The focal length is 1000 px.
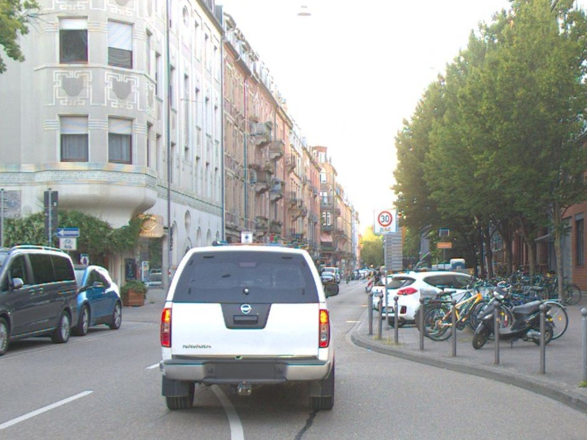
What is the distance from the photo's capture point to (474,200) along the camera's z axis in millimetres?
41047

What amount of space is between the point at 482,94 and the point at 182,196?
65.5 ft

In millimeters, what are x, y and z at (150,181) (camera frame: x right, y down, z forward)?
(-5795, -1506, 42174)

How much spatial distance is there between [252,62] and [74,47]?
105ft

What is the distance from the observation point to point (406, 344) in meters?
19.3

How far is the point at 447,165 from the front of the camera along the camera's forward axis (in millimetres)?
41362

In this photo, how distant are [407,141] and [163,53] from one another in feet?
56.1

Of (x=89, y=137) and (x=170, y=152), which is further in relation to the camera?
(x=170, y=152)

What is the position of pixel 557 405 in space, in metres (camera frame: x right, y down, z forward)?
(3.11, 2.09, 11.46)

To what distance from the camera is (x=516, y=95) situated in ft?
104

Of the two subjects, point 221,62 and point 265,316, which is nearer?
point 265,316

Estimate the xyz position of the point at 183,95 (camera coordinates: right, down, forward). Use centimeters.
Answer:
(-559, -603, 5250)

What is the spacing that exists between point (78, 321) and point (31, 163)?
2049 cm

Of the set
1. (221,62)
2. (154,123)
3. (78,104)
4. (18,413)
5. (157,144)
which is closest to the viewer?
(18,413)

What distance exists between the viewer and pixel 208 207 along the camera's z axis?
58911mm

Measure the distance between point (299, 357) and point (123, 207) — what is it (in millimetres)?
31912

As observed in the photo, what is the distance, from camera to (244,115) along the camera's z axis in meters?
74.2

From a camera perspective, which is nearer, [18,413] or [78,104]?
[18,413]

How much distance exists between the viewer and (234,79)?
68.2 meters

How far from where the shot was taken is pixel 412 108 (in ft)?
193

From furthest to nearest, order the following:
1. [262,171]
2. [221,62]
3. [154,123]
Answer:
[262,171], [221,62], [154,123]

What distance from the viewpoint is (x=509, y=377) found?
14.1 metres

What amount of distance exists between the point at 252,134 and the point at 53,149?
36.2 m
